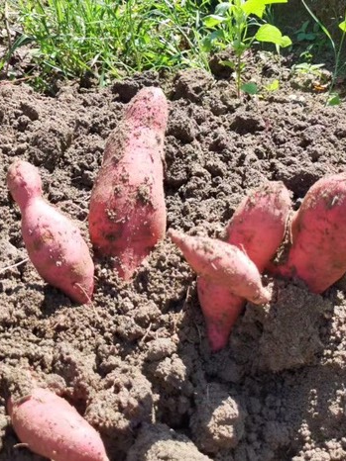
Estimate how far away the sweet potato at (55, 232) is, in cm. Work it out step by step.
Edge pixels: (14, 161), (85, 304)
True size ≈ 13.4 cm
Size in pixels = √((85 - 14)² + (304 - 161)²) = 160 px
Focal length ≈ 750 px
Distance = focal length × true size / size in pixels = 750 × 13.4 / 160 = 62.8 cm
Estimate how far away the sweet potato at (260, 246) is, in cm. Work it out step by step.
Edge pixels: (289, 189), (208, 338)
True size ≈ 13.7 cm
Size in pixels = √((289 - 208)² + (338 - 189)²) = 170 px
Distance = focal length × true size / size in pixels = 750 × 13.7 / 170 = 60.4 cm
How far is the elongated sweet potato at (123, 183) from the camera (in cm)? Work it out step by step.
Edge pixels: (131, 99), (127, 280)
True size ≈ 16.1 cm
Size in pixels = √((131 - 127)² + (280 - 99)²) = 181 px
Distance = focal length × true size / size in pixels = 750 × 16.1 / 181 = 66.7 cm
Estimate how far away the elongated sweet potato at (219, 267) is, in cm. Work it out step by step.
Edge pixels: (170, 237), (269, 291)
True size ≈ 8.6 cm
Size in pixels = √((269 - 170)² + (291 - 237)²) = 113 px
Distance = focal length × true size / size in pixels = 750 × 8.6 / 113 = 57.1 cm
